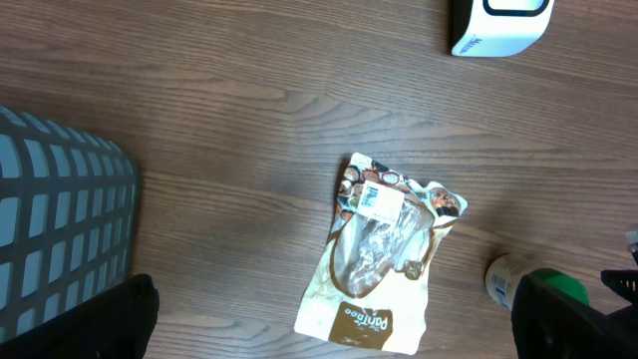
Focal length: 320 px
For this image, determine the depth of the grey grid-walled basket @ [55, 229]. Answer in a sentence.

The grey grid-walled basket @ [55, 229] has a depth from the camera of 21.3 cm.

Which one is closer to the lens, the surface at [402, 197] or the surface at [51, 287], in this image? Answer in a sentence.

Looking at the surface at [402, 197] and the surface at [51, 287], the camera sits closer to the surface at [51, 287].

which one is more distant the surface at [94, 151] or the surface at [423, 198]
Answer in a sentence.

Between the surface at [94, 151] and the surface at [423, 198], the more distant from the lens is the surface at [423, 198].

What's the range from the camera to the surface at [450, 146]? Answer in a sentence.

In this image, the depth of the surface at [450, 146] is roughly 40.5 cm.

